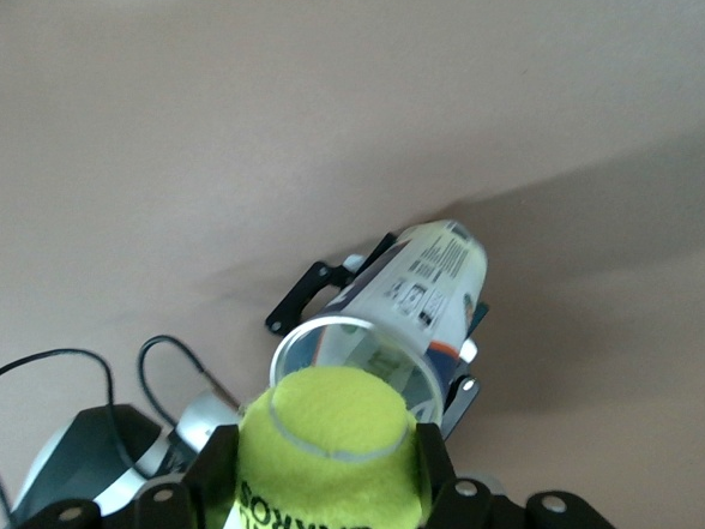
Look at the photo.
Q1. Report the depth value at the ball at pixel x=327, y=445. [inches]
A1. I'd estimate 5.1 in.

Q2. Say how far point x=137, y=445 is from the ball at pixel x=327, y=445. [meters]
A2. approx 0.273 m

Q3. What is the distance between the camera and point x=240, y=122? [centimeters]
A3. Its depth is about 39.8 cm.

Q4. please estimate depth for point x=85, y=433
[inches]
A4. That's 13.2 in.

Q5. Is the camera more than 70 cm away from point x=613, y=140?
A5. Nope.

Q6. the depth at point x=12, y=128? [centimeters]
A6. I'd estimate 49.6 cm.

